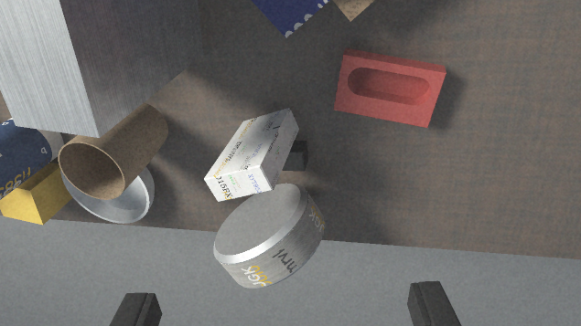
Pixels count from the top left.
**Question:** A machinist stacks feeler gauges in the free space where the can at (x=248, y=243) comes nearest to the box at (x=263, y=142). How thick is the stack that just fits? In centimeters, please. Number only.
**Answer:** 3.7

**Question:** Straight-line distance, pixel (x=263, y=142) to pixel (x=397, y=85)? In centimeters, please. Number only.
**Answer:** 9.8

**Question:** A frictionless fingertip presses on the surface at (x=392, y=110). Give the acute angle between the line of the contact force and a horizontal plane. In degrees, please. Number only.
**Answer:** 90

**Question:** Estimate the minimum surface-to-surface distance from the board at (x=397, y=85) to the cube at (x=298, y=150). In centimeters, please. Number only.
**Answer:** 4.0

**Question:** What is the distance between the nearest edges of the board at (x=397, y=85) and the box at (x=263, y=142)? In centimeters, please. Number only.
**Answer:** 3.4

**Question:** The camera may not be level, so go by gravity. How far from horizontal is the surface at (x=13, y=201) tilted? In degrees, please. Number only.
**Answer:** 0

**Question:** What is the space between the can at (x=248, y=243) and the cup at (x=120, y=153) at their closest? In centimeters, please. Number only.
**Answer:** 7.4

